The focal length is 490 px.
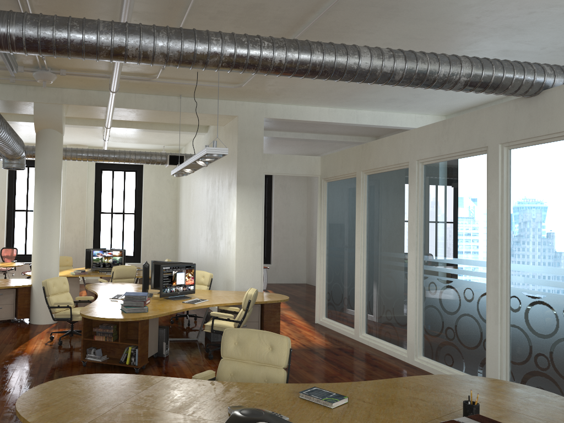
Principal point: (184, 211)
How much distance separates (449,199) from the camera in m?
6.50

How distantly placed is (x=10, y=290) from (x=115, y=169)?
7.78 m

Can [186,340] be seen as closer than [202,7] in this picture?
No

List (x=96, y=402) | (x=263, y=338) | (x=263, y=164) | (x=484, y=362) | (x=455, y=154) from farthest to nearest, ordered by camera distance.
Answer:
(x=263, y=164)
(x=455, y=154)
(x=484, y=362)
(x=263, y=338)
(x=96, y=402)

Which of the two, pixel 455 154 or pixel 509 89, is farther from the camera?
pixel 455 154

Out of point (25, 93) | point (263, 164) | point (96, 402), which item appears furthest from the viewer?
point (263, 164)

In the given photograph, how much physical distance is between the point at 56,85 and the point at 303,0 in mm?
5108

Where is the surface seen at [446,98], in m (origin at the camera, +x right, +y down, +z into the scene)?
(4.96, -2.13, 9.23)

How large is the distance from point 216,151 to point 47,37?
2.93m

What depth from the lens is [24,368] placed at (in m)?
6.40

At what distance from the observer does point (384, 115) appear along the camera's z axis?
33.9ft

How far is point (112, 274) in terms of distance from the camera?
10636mm

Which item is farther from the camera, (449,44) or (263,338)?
(449,44)

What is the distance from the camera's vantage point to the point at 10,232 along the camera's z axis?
1565 centimetres

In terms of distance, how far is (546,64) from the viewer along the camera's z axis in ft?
16.9

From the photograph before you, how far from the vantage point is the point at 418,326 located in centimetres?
695

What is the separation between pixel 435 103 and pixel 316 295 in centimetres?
445

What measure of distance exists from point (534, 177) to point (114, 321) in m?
5.28

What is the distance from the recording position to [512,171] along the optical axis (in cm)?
553

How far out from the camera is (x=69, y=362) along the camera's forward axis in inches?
266

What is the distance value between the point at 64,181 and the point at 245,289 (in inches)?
330

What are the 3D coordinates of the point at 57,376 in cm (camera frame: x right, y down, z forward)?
(-159, 206, 611)

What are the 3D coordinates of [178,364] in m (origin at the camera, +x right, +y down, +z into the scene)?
(-0.08, 2.12, 6.74)
